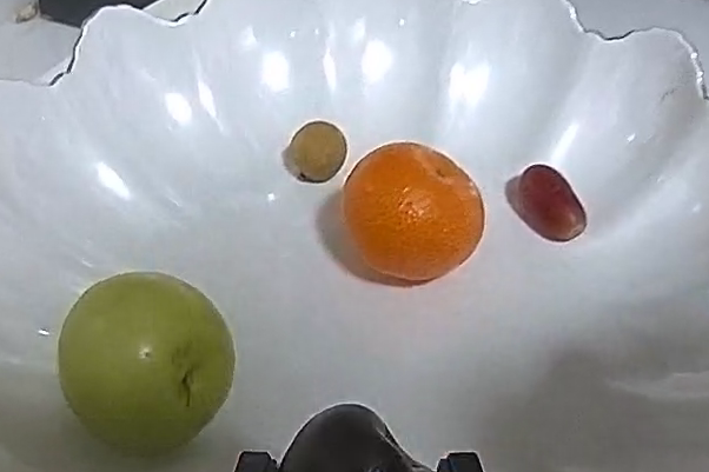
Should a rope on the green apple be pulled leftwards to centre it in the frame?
no
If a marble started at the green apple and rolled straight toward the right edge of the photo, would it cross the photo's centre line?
yes
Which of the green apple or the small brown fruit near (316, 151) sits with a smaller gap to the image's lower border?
the green apple
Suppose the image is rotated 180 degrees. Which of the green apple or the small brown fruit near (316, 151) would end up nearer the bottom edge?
the small brown fruit
